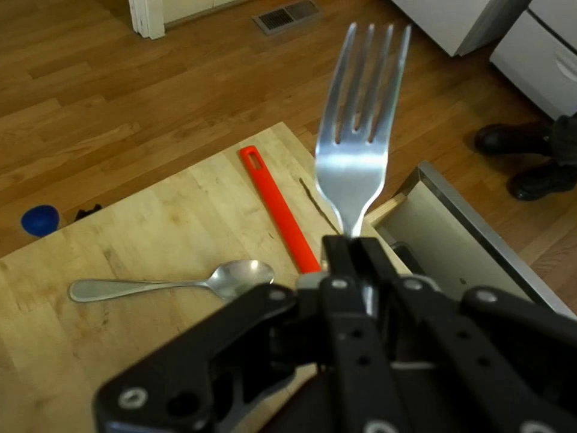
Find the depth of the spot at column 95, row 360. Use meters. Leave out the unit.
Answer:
0.39
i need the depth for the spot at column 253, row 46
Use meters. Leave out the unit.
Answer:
1.89
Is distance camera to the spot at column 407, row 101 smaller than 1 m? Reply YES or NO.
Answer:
NO
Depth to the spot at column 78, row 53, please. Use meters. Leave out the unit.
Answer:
1.70
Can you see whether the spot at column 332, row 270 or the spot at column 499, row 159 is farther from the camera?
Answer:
spot at column 499, row 159
